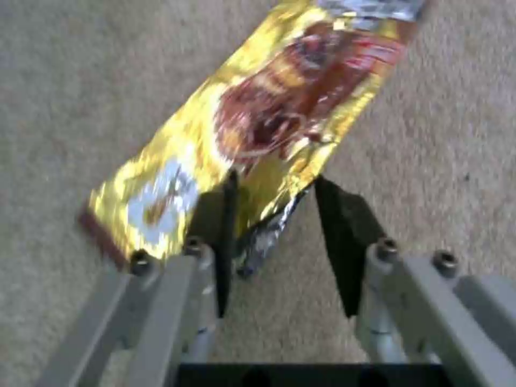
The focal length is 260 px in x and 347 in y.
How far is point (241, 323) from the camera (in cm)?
13.1
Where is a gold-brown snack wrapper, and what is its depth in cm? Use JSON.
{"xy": [269, 117], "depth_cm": 13.4}
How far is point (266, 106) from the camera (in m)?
0.136
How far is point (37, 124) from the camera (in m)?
0.126
